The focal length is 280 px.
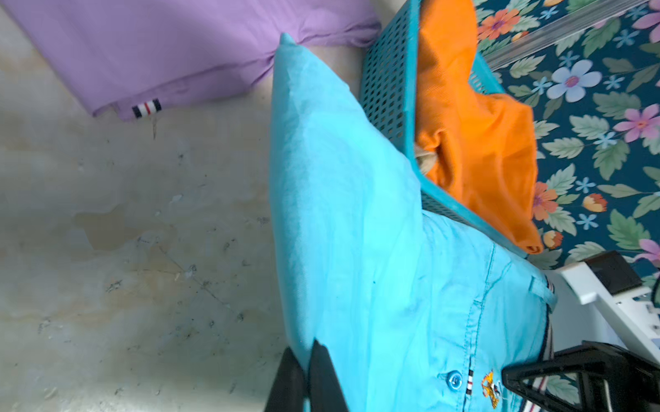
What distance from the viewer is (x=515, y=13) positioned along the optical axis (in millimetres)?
655

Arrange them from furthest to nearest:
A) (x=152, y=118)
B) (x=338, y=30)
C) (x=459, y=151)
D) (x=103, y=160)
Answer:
(x=338, y=30) > (x=459, y=151) > (x=152, y=118) > (x=103, y=160)

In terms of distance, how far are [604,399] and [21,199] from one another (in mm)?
440

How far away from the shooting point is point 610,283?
0.797 feet

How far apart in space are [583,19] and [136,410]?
0.997 metres

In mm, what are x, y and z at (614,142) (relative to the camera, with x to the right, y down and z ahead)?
(607, -128, 628)

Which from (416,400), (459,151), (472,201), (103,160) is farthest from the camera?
(472,201)

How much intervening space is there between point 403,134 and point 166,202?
21.0 centimetres

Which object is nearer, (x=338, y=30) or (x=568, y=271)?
(x=568, y=271)

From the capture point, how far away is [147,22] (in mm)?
208

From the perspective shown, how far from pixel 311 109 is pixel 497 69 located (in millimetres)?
877

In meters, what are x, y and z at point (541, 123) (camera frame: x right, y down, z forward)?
(0.524, -0.193, 0.717)

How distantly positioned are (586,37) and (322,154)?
2.870 feet

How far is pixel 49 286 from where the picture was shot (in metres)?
0.158

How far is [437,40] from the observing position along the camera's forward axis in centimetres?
30.9

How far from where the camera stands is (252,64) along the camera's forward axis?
25.0 centimetres

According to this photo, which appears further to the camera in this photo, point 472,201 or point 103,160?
point 472,201

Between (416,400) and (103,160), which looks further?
(416,400)

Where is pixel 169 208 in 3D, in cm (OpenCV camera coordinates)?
(-12.5, 0.2, 20.8)

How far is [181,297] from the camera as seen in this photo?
207 millimetres

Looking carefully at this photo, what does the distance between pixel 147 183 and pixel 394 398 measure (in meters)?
0.235

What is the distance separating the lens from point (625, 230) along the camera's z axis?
611 millimetres

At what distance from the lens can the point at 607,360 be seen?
0.235m
